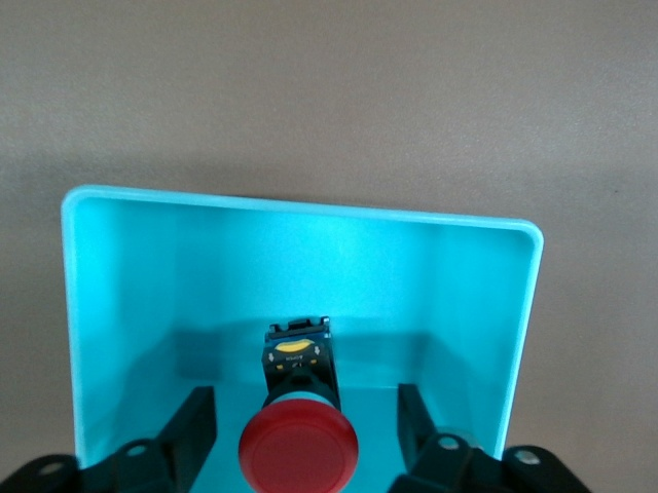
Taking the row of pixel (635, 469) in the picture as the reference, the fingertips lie above it.
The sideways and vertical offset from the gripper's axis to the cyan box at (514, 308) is 0.07 m to the right and 0.05 m up.
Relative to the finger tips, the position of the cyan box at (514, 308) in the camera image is higher.
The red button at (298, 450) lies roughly 0.05 m from the fingertips.
